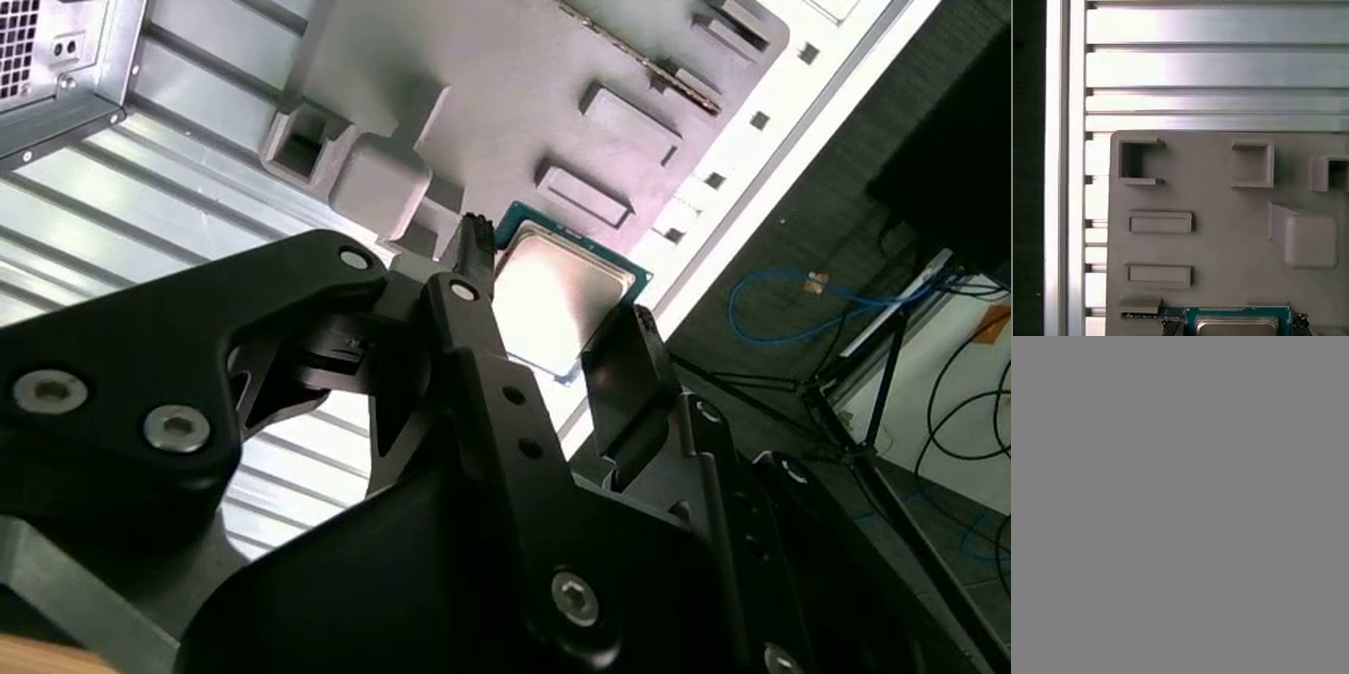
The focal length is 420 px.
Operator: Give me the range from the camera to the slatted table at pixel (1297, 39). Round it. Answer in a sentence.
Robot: The camera is separated from the slatted table at pixel (1297, 39) by 38cm.
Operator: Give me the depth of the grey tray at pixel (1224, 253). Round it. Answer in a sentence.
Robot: The grey tray at pixel (1224, 253) is at a depth of 37cm.
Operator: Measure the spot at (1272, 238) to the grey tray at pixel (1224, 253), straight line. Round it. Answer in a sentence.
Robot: The spot at (1272, 238) and the grey tray at pixel (1224, 253) are 4cm apart.
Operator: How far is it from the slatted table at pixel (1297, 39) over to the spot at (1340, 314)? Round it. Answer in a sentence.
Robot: The actual distance between the slatted table at pixel (1297, 39) and the spot at (1340, 314) is close to 25cm.
